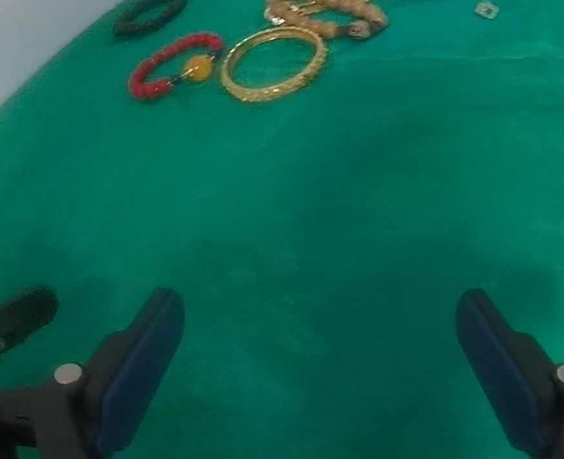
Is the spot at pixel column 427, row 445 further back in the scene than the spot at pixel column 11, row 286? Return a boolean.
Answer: False
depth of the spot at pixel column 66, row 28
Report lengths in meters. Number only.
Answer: 0.336
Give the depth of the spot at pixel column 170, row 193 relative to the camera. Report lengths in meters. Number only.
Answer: 0.202
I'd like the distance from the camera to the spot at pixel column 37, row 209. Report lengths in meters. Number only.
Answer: 0.228
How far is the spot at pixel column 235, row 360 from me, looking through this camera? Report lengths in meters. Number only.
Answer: 0.152
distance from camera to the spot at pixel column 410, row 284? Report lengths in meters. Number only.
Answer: 0.148
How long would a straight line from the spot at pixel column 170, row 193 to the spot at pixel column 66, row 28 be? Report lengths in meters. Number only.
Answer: 0.287
